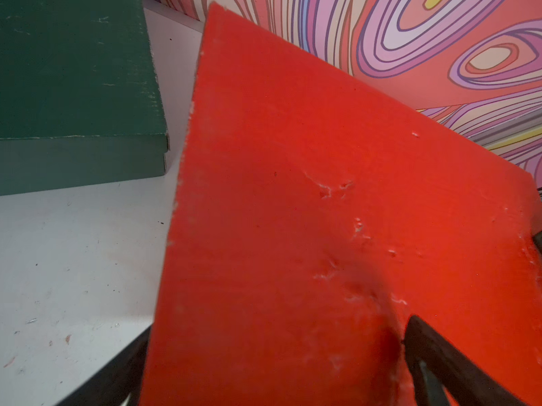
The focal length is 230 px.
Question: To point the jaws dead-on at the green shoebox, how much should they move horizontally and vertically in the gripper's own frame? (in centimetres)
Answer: 16.3 cm to the left, 6.1 cm up

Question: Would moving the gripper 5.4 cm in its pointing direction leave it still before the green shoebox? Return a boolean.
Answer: True

